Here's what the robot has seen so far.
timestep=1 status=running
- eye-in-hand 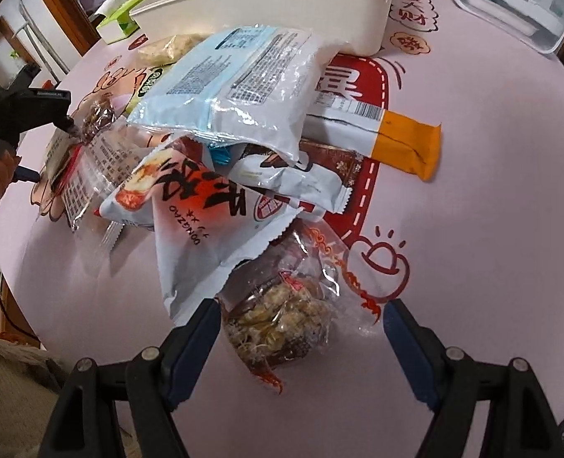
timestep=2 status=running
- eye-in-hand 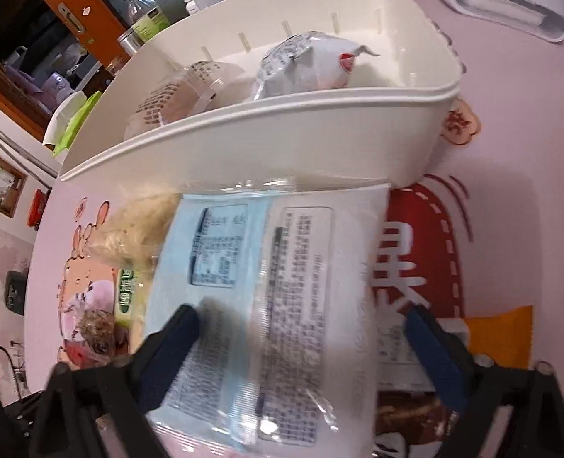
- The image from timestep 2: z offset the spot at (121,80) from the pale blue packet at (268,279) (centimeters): 11.7
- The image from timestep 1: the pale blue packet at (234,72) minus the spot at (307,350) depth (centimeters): 3.3
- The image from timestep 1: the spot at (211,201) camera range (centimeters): 11.9
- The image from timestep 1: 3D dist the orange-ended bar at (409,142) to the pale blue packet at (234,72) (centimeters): 12.8
